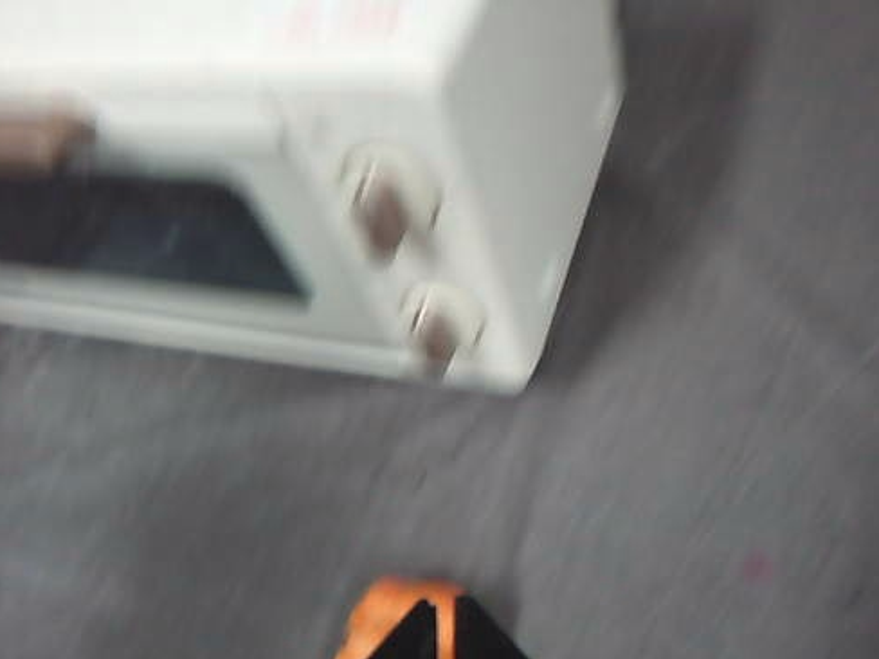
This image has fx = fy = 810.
**What is the full left/right, up/down, forward/back move of the jaws toward the beige handle at <4, 143> (centimeters)?**
The beige handle at <4, 143> is 15.7cm left, 6.2cm up and 20.5cm forward.

